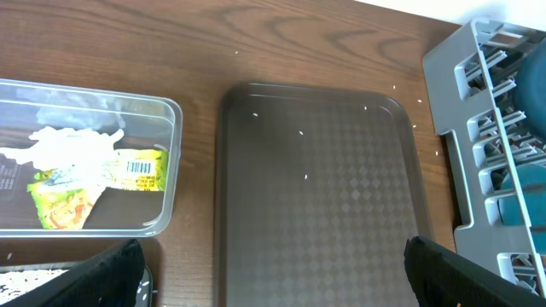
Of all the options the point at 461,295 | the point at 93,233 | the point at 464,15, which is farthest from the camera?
the point at 464,15

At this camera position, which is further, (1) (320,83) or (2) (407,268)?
(1) (320,83)

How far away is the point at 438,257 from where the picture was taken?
0.078 metres

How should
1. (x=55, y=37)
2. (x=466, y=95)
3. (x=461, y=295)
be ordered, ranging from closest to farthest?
(x=461, y=295) → (x=55, y=37) → (x=466, y=95)

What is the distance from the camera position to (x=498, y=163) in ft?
1.200

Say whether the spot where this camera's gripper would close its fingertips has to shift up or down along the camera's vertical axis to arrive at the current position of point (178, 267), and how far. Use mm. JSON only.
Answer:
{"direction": "down", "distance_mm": 96}

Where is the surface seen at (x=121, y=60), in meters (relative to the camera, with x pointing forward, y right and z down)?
(0.381, -0.213, -0.130)

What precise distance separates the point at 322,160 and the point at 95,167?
284mm

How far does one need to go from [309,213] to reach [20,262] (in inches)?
12.67

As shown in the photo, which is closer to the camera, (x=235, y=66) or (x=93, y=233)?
(x=93, y=233)

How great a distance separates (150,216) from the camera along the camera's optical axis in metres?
0.324

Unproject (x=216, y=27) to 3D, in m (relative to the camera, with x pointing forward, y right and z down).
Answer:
(0.433, -0.093, -0.198)

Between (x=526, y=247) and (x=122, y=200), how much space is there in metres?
0.475

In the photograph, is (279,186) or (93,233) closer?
(93,233)

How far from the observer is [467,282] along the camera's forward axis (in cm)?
6.7

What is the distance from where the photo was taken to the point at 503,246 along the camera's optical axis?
341mm

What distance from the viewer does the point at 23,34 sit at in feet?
1.184

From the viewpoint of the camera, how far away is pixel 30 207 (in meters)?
0.299

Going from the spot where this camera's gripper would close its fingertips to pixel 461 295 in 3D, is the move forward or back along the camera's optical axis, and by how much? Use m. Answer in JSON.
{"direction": "back", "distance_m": 0.026}

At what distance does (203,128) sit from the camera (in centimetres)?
37.6

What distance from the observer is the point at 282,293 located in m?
0.332

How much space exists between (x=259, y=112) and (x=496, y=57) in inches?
15.40

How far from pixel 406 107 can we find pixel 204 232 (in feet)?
1.253

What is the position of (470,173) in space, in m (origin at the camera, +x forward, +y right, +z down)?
(0.399, 0.283, 0.028)

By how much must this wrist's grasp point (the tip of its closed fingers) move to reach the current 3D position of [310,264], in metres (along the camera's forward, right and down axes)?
(0.255, 0.045, 0.107)

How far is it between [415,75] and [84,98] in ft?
1.664

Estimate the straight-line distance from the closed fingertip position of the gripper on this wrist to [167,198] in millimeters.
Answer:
178
